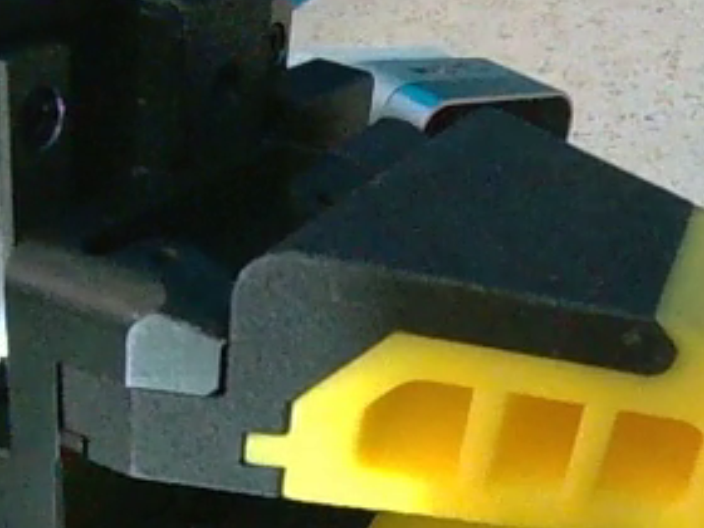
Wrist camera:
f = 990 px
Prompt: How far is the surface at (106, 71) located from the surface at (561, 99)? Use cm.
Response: The estimated distance from the surface at (561, 99) to the surface at (106, 71) is 10.2 centimeters.

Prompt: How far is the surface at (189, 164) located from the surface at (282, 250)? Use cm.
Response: The estimated distance from the surface at (282, 250) to the surface at (189, 164) is 3.1 centimeters.

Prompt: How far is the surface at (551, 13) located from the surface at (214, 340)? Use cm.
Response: The estimated distance from the surface at (214, 340) to the surface at (551, 13) is 44.1 centimeters.

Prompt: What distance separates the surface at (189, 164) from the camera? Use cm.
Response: Seen from the camera, the surface at (189, 164) lies at a depth of 11.1 centimeters.

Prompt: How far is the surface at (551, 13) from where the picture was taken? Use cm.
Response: The scene depth at the surface at (551, 13) is 49.5 centimeters.

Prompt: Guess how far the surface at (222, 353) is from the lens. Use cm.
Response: The scene depth at the surface at (222, 353) is 9.0 centimeters.

